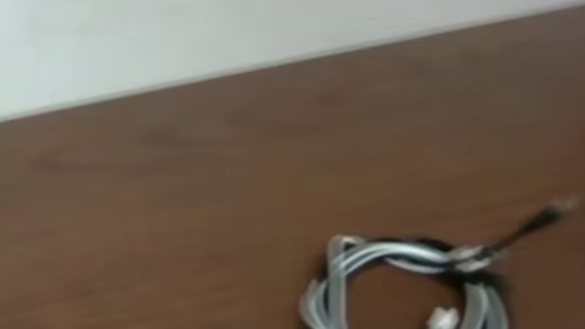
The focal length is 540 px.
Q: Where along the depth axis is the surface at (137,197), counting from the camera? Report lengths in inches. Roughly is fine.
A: 18
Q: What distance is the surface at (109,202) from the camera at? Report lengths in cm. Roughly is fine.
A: 45
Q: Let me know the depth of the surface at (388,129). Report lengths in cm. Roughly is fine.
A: 58
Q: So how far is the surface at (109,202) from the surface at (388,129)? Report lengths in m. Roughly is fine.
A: 0.29
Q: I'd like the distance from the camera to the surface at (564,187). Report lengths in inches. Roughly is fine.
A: 20
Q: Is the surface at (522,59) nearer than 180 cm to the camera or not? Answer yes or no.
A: yes
